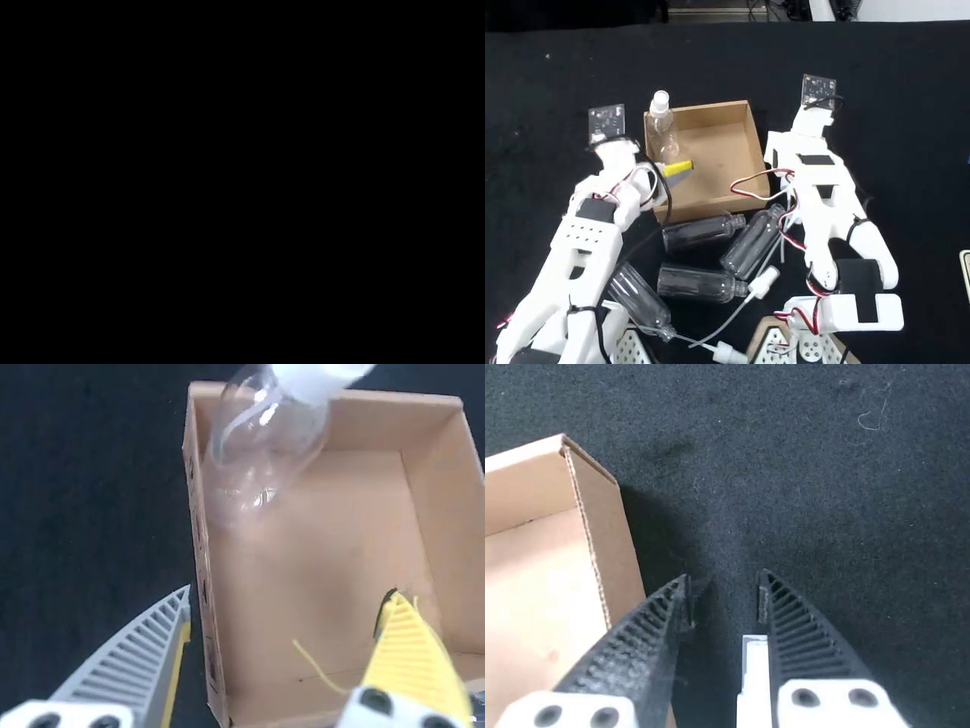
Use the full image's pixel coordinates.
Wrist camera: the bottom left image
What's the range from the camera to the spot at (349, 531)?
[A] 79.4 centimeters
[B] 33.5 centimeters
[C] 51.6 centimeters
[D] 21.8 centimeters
[D]
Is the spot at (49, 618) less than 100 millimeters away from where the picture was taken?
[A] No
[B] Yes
[A]
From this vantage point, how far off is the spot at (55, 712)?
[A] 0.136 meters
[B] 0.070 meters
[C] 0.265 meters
[B]
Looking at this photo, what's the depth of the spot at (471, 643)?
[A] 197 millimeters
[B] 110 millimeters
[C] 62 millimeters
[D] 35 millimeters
[A]
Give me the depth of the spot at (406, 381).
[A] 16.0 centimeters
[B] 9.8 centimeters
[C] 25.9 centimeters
[C]
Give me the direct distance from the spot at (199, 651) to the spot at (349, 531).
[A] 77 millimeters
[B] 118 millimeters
[B]
